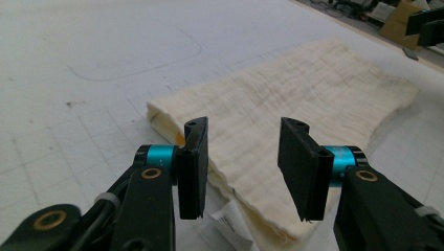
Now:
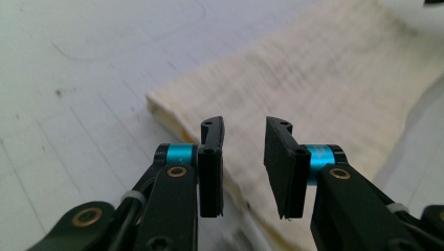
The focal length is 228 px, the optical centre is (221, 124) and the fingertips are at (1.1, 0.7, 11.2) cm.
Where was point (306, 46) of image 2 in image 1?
[285, 76]
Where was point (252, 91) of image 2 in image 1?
[238, 105]
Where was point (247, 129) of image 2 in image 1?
[233, 133]
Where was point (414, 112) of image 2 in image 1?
[376, 135]
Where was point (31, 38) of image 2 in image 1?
[50, 60]
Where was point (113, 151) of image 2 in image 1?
[113, 153]
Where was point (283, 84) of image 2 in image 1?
[265, 102]
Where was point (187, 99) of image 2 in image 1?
[182, 107]
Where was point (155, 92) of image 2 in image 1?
[154, 100]
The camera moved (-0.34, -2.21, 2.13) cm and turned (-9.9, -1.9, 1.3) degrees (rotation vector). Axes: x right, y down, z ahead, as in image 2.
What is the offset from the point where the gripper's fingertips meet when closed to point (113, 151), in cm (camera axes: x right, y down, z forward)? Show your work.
Match in image 1: (113, 153)
Lens distortion: small
Without the rotation = (113, 153) rotated by (9.9, 1.9, -1.3) degrees = (123, 116)
Shift in y = 116 - 151 = -35 px
Pixels from centre = 116 - 124 = -8 px
Depth = (focal length * move down - pixels from centre * move ahead) / shift = (228 * (-2.21) - (-8) * 2.13) / (-35) = (-503.88 - (-17.04)) / (-35) = -486.84 / (-35) = 13.9 cm
Right of the camera = (x - centre x) * depth / focal length = (113 - 221) * 13.9 / 228 = -6.6 cm
Down from the camera = (y - centre y) * depth / focal length = (151 - 124) * 13.9 / 228 = 1.6 cm
Offset = (right, down, depth) - fingertips = (-6.6, 1.6, 13.9) - (1.1, 0.7, 11.2) = (-7.7, 0.9, 2.7) cm
Is that point where the fingertips would close? no
